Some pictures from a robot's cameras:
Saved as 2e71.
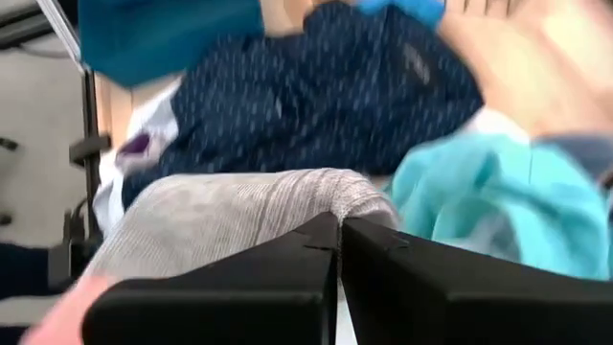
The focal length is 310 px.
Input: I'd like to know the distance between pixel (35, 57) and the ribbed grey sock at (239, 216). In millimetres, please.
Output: Roughly 2377 millimetres.
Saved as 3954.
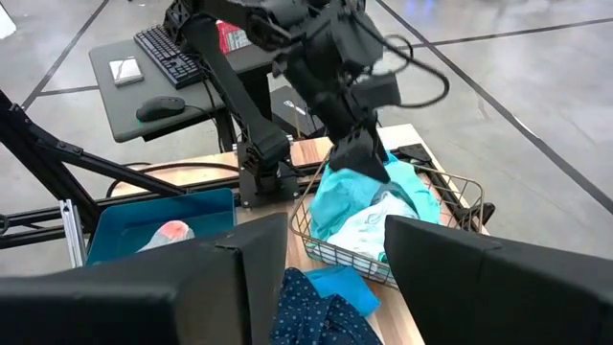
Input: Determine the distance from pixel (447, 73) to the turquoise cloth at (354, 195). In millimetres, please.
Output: Roughly 2760 millimetres.
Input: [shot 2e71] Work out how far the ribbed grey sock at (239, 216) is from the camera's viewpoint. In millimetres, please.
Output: Roughly 121 millimetres.
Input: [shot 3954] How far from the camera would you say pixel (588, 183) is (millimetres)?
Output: Roughly 1833 millimetres.
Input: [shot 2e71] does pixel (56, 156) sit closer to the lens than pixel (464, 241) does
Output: No.
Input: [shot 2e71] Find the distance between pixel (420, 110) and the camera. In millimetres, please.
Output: Roughly 337 millimetres.
